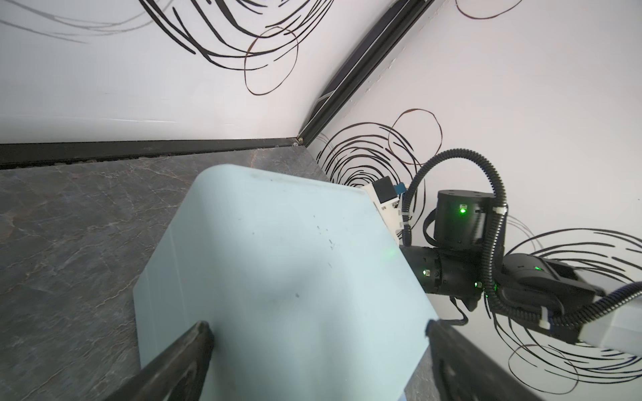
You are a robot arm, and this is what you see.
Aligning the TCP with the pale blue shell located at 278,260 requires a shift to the left.
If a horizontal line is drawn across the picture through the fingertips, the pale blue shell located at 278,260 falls above it.
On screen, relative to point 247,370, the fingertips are higher.
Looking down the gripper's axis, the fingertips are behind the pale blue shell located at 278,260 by 1.8 cm.
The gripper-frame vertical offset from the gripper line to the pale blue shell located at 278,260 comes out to 1.9 cm up.
